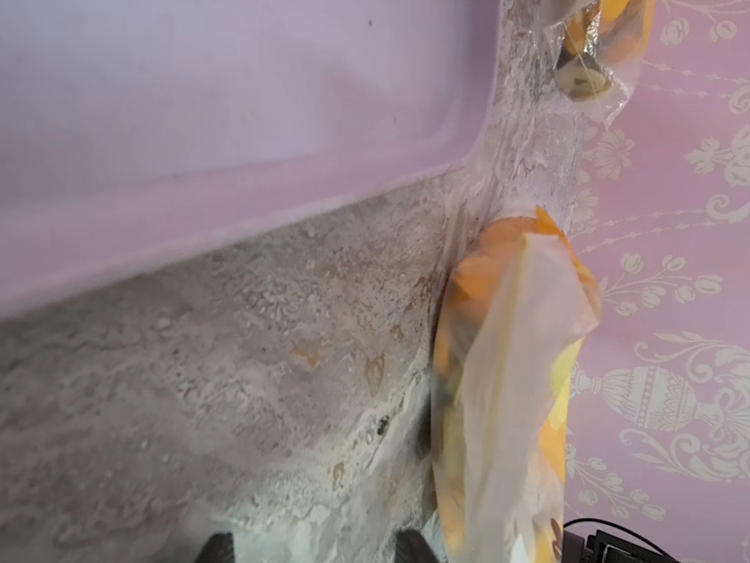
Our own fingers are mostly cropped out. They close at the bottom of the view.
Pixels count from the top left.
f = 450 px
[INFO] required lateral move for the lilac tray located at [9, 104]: Left.
